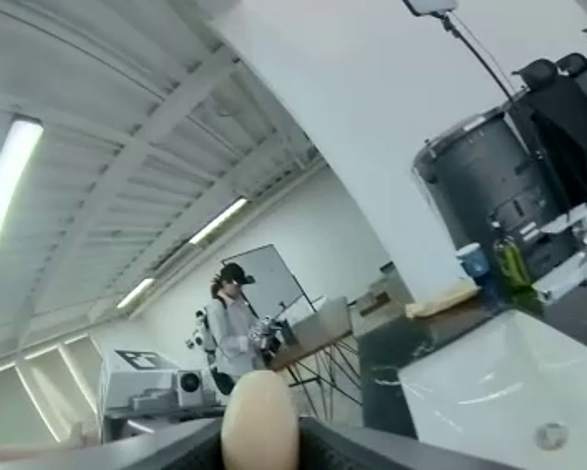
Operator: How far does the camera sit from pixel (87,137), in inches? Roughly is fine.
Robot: Approx. 67 in.
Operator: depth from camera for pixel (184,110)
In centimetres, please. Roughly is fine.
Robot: Approx. 199 cm.
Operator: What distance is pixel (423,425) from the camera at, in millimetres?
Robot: Approx. 312 mm.
